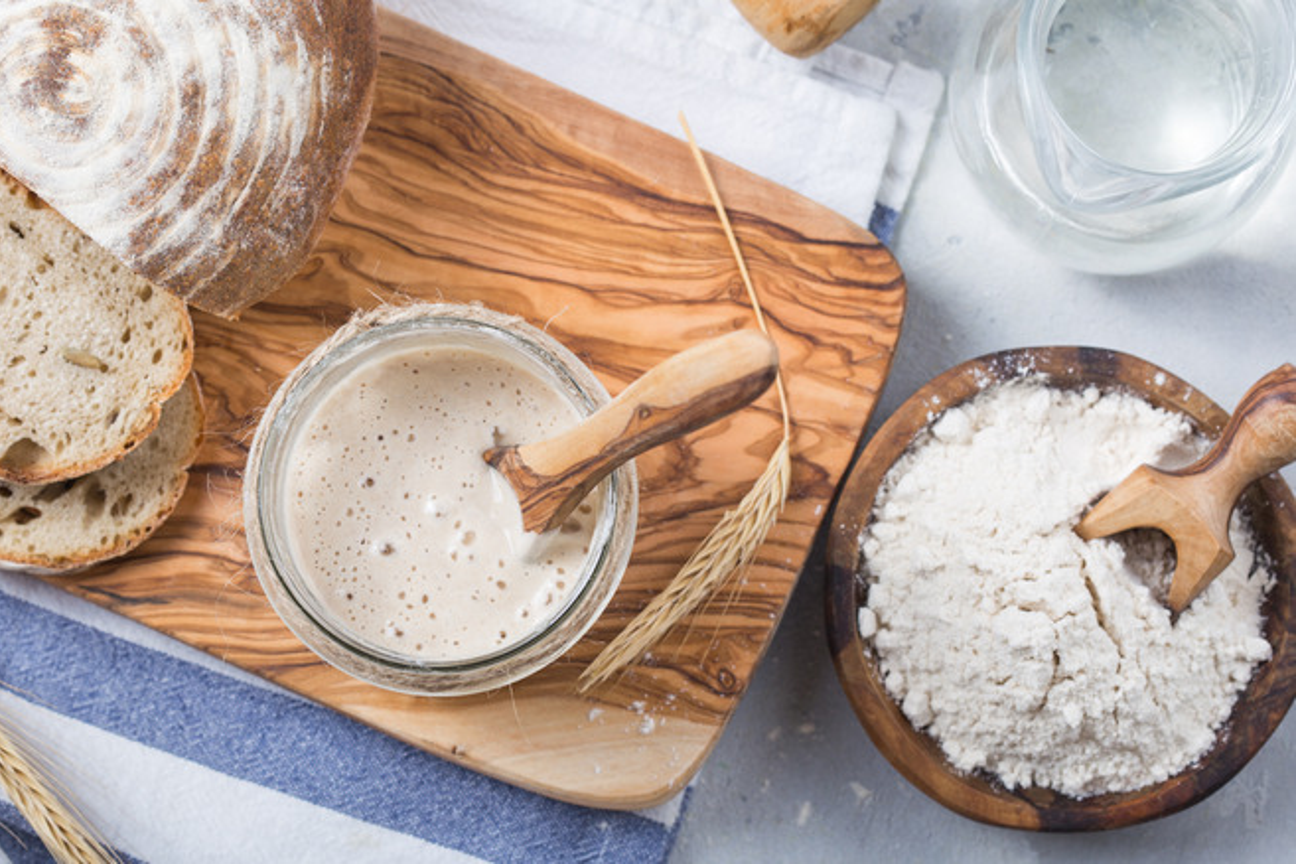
how far apart the wheat stalk located at [728, 527] and the clear glass container located at [277, 521]
Answer in metres. Reply in plain English. -> The distance is about 0.118 m.
I'd like to know which is nearer the camera: the bubbly starter located at [431, 502] or the wooden scoop located at [636, 423]. Reply in plain English. -> The wooden scoop is closer.
Tell me the distance between the bubbly starter located at [431, 502] and the wooden scoop located at [636, 423]. Answer in metres. Reply in plain English. -> ~0.082 m
